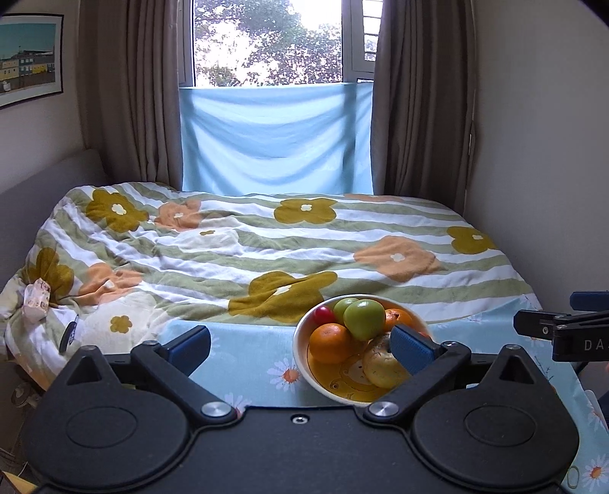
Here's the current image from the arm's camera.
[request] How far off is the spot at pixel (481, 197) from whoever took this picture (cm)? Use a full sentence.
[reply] The spot at pixel (481, 197) has a depth from the camera of 123.5 cm.
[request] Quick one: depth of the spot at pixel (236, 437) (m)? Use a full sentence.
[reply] The spot at pixel (236, 437) sits 0.053 m from the camera.
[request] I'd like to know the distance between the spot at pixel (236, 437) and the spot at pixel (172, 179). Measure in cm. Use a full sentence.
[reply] The spot at pixel (172, 179) lies at a distance from the spot at pixel (236, 437) of about 177.4 cm.
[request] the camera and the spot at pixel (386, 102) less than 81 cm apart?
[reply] No
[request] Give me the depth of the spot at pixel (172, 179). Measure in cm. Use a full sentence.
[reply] Measured from the camera, the spot at pixel (172, 179) is 155.6 cm away.
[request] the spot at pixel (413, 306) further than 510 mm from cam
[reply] Yes
